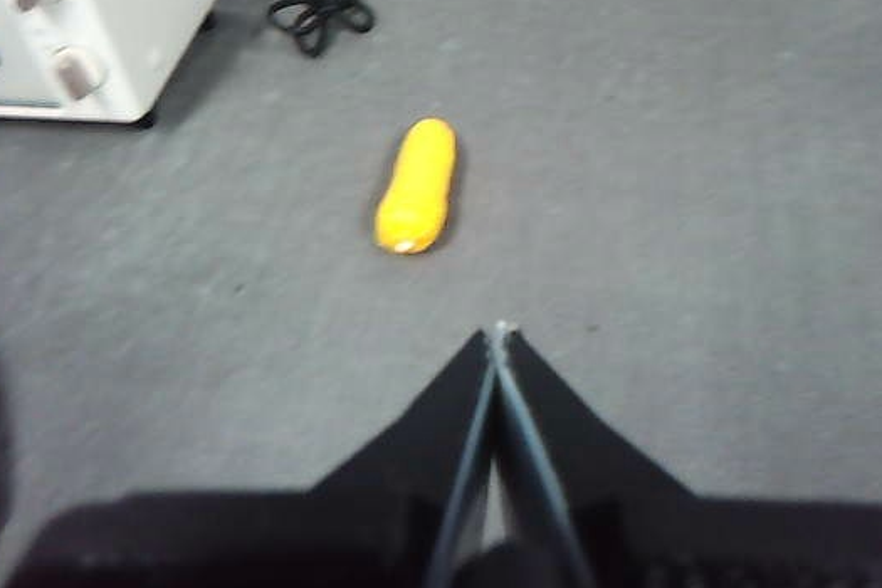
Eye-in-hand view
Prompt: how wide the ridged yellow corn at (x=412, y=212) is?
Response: 4.4 centimetres

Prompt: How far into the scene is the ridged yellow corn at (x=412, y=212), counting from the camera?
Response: 52.4 centimetres

